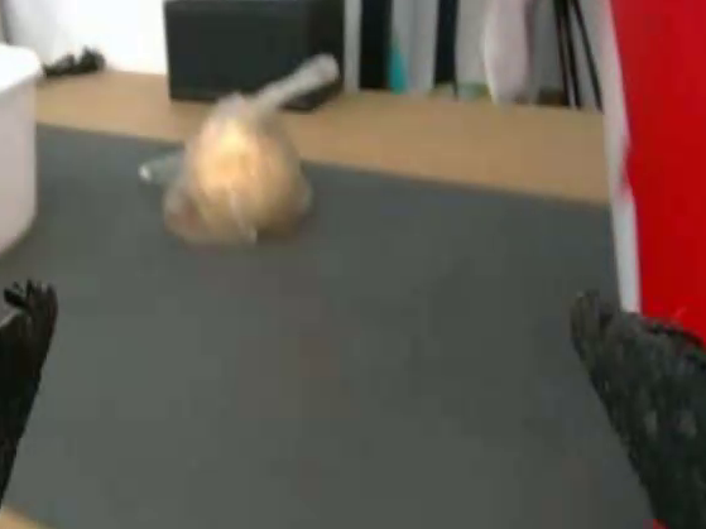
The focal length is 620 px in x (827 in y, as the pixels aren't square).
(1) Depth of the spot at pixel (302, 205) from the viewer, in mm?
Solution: 491mm.
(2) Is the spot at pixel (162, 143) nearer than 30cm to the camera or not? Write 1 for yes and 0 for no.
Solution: 0
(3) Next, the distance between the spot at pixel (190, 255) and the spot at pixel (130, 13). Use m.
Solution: 0.609m.
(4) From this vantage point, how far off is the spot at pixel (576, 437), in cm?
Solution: 31.3cm.
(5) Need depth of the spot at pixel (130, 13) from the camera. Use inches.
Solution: 36.8in.
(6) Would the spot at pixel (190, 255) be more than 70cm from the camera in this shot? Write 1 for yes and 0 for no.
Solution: 0
